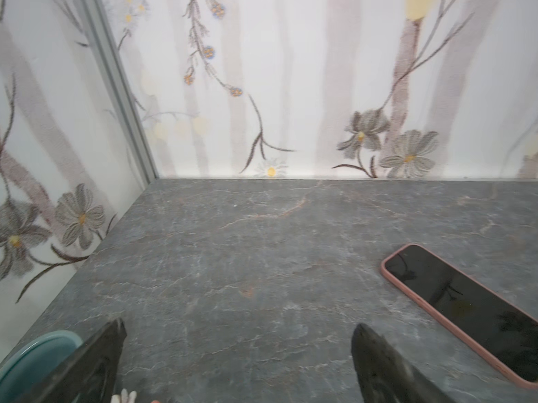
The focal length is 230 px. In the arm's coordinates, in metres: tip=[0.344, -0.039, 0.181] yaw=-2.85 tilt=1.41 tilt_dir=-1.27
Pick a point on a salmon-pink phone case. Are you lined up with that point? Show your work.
Salmon-pink phone case: pixel (445, 321)
Spot straight below the gripper: below the image
Error right in the image ≈ 0.216 m
Error up in the image ≈ 0.081 m
Image right, in the arm's axes = (cos(yaw), sin(yaw)) = (cos(-2.85), sin(-2.85)) = (-0.958, -0.287)
Image up, in the arm's axes = (-sin(yaw), cos(yaw)) = (0.287, -0.958)
Move = error right × image right + error up × image up = 0.216 × (-0.958, -0.287) + 0.081 × (0.287, -0.958) = (-0.184, -0.140) m
Goal = tip + move = (0.344, -0.039) + (-0.184, -0.140) = (0.160, -0.179) m
Distance to move = √((-0.184)² + (-0.140)²) = 0.231 m
Lined up (within 0.02 m)? 0.231 ≥ 0.02, so no
